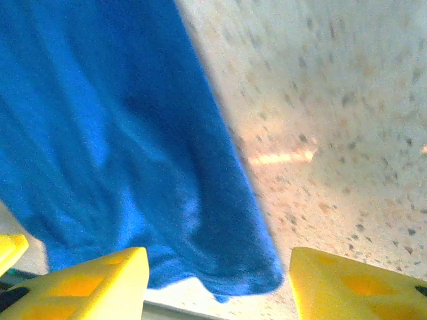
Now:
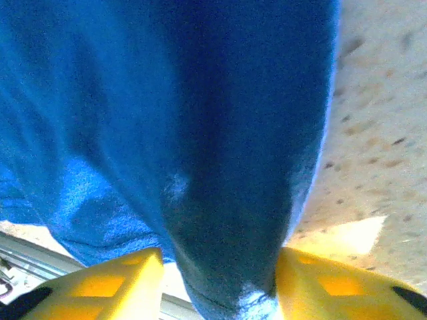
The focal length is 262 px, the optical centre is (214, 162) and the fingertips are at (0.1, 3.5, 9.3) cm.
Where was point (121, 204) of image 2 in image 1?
[156, 237]
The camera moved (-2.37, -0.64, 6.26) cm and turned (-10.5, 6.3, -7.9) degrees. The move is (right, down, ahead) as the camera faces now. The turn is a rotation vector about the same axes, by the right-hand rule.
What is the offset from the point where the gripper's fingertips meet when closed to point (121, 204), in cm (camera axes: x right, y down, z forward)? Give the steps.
Match in image 1: (156, 237)
Lens distortion: small
Without the rotation = (156, 237) rotated by (10.5, -6.3, 7.9) degrees = (121, 178)
Disparity in y = 178 − 204 = -26 px
Pixels from centre = 178 − 162 = 16 px
Depth = (focal length × move down − pixels from centre × move ahead) ÷ disparity = (262 × (-0.64) − 16 × 6.26) ÷ (-26) = (-167.68 − 100.16) ÷ (-26) = -267.84 ÷ (-26) = 10.3 cm
Right of the camera = (x − centre x) × depth ÷ focal length = (121 − 214) × 10.3 ÷ 262 = -3.7 cm
Down from the camera = (y − centre y) × depth ÷ focal length = (204 − 162) × 10.3 ÷ 262 = 1.7 cm
From the fingertips = (right, down, depth) − fingertips = (-3.7, 1.7, 10.3) − (0.1, 3.5, 9.3) = (-3.8, -1.8, 1.0) cm
Is that point where the fingertips would close? no
